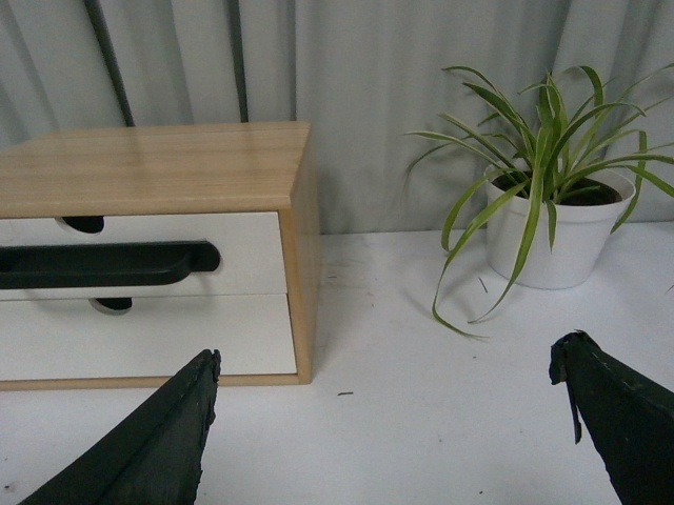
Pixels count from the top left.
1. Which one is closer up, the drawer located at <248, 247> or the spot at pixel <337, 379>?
The drawer located at <248, 247>
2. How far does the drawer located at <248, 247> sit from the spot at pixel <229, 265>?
Approximately 26 mm
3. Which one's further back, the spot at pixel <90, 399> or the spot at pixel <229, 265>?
The spot at pixel <90, 399>
